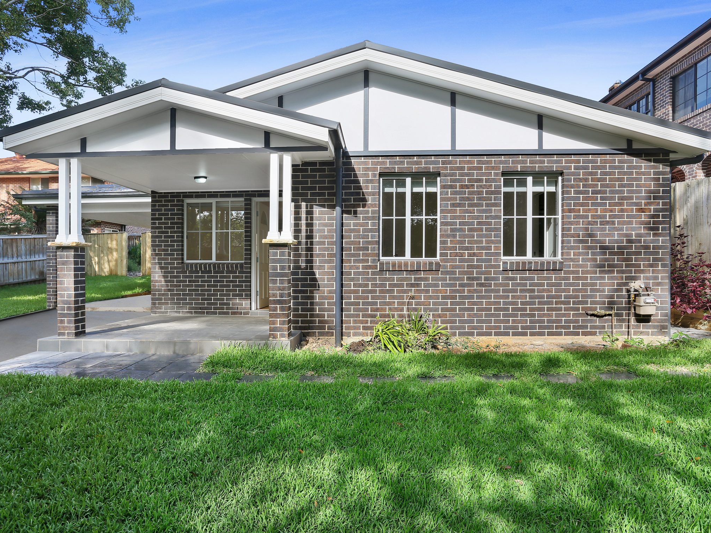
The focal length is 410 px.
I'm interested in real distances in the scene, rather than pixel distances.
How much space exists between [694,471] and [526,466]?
1014 millimetres

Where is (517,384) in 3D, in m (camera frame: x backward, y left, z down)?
(-4.08, -1.62, 1.18)

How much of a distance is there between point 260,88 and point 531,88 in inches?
160

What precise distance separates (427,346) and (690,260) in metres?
5.54

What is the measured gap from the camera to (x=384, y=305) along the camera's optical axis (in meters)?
6.59

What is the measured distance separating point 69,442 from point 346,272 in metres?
4.31

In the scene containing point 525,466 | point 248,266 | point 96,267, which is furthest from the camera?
point 96,267

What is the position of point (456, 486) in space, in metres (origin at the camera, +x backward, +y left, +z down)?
(-2.35, -0.58, 1.26)

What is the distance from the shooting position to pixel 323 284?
658cm

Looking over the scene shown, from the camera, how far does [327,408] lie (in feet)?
11.4

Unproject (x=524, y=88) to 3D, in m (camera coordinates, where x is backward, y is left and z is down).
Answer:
(-6.05, -2.49, -2.63)

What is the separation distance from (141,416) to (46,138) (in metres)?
4.57

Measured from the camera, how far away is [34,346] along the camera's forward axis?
20.8 ft

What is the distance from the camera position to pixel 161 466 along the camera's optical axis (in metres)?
2.55

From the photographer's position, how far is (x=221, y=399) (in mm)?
3731

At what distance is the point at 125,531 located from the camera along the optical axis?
6.63ft

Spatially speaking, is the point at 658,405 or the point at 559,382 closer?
the point at 658,405

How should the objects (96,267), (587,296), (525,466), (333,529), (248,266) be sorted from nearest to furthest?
(333,529)
(525,466)
(587,296)
(248,266)
(96,267)

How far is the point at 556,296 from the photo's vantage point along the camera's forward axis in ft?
21.4

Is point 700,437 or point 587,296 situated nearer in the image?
point 700,437

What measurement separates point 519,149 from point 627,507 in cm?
546

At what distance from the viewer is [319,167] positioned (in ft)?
21.4
